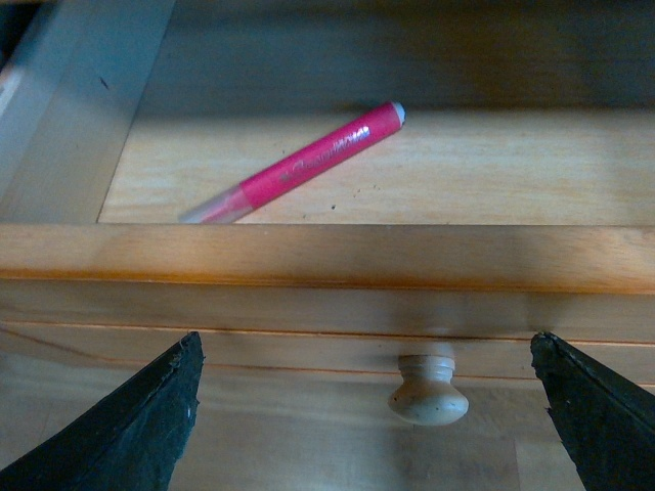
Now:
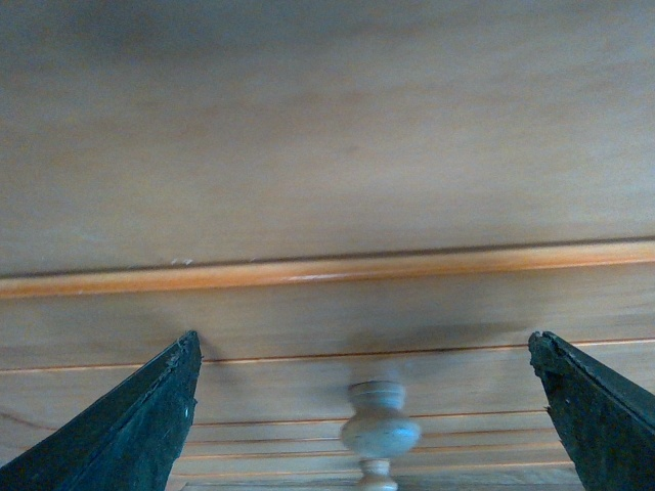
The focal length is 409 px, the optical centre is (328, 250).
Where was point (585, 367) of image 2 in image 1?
on the gripper
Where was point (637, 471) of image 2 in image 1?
on the gripper
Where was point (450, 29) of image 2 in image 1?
out of view
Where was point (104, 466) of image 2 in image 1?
on the gripper
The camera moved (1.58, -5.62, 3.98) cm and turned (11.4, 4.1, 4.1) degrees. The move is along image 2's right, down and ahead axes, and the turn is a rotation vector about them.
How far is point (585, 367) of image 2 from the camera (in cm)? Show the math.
Same point in image 1: it moves with the camera, so can't triangulate
Depth by eye ≈ 8.0 cm
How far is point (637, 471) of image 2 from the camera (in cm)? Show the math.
Same point in image 1: it moves with the camera, so can't triangulate
Depth by eye ≈ 7.0 cm
